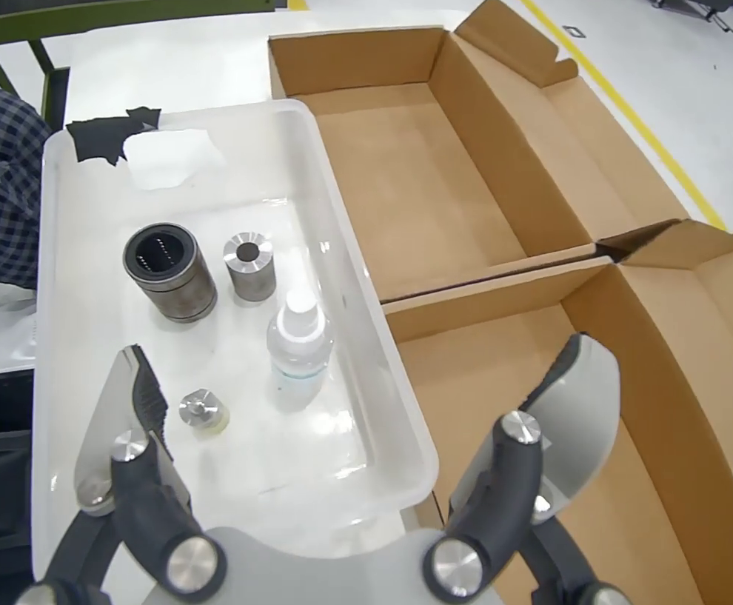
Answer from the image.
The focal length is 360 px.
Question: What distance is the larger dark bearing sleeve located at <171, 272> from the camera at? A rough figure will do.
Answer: ~23 cm

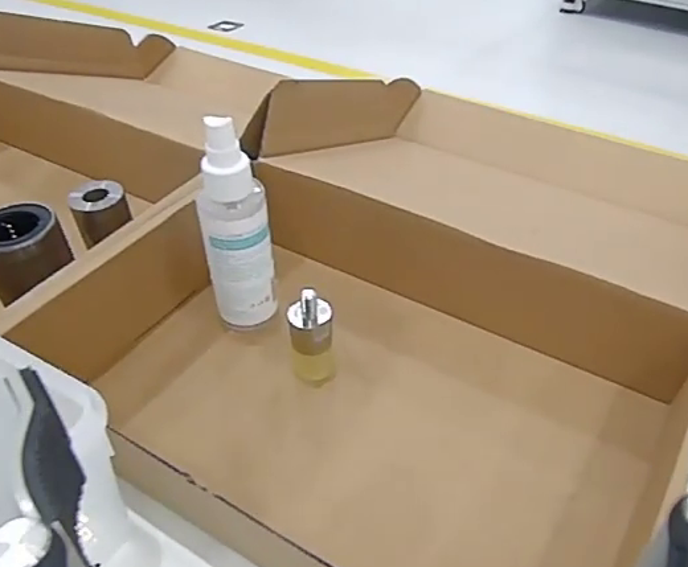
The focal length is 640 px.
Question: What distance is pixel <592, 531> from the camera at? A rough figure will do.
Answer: ~31 cm

